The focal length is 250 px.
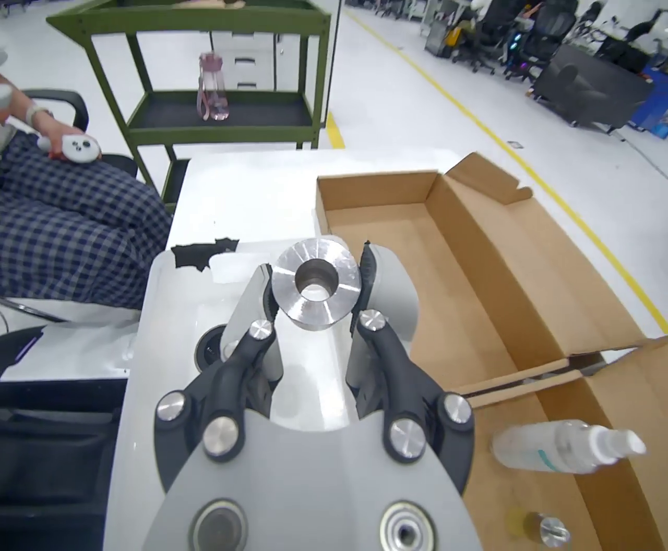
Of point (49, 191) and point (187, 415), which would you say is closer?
point (187, 415)

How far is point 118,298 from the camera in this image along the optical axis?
54.2 centimetres

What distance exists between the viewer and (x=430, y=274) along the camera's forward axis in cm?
37.0

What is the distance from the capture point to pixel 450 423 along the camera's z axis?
0.064m

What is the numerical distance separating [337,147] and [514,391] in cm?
170.0

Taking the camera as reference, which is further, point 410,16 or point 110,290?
point 410,16

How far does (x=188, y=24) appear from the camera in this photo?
599 mm

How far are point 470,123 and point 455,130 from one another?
0.901 ft

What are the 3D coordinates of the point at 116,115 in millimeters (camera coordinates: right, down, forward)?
(-637, -461, 723)

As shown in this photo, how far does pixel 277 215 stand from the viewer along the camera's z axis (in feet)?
1.398

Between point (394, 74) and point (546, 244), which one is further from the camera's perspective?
point (394, 74)

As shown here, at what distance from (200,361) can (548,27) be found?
16.428 feet

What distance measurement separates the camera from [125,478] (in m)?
0.152

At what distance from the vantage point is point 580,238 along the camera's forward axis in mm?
1370

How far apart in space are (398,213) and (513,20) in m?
4.497

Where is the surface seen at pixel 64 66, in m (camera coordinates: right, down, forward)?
(-2.537, -1.954, 2.144)

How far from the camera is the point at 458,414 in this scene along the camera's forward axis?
66 mm

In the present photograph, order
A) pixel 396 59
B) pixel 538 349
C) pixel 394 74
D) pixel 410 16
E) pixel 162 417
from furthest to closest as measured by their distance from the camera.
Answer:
pixel 410 16
pixel 396 59
pixel 394 74
pixel 538 349
pixel 162 417

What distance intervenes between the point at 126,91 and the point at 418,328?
2.810 metres

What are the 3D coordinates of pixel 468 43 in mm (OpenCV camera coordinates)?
(1990, -3044, 3141)

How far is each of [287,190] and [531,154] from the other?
2.446m

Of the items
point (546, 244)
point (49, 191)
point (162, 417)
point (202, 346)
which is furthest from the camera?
point (49, 191)

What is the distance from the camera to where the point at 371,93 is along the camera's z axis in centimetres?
226.2
